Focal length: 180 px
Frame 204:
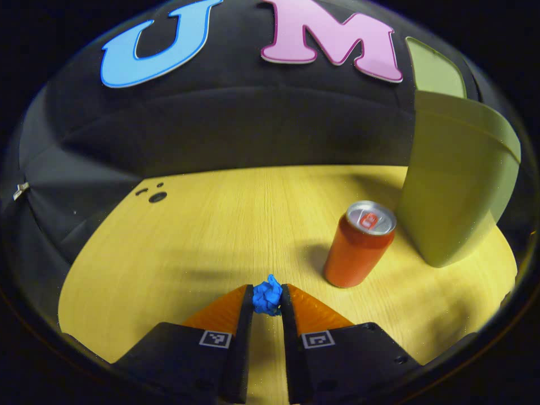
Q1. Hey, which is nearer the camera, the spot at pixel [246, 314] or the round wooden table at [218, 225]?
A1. Pretty sure it's the spot at pixel [246, 314].

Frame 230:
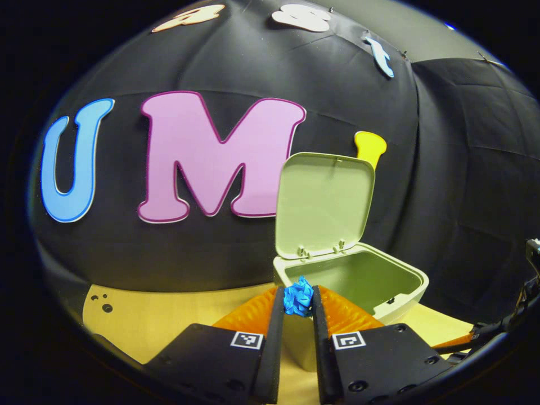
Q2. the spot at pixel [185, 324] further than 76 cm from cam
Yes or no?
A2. No.

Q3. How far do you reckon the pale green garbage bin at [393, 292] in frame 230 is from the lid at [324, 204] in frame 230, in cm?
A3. My estimate is 22.6 cm.

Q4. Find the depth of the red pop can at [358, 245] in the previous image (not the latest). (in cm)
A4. The red pop can at [358, 245] in the previous image (not the latest) sits about 14.4 cm away.

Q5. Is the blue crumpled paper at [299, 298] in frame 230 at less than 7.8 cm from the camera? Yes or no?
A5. No.

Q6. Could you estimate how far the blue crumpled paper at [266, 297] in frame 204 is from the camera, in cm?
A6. 12.0 cm.

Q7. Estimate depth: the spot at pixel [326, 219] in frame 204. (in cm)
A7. I'd say 30.9 cm.

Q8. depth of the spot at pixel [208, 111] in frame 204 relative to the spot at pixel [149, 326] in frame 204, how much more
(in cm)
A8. 19.7 cm farther.

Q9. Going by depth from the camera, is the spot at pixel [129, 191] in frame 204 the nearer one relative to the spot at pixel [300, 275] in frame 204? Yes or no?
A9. No.

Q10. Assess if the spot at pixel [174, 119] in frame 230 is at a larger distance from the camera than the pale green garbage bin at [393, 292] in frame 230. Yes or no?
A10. Yes.

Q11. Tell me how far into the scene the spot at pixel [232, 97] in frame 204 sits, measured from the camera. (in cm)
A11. Its depth is about 31.2 cm.

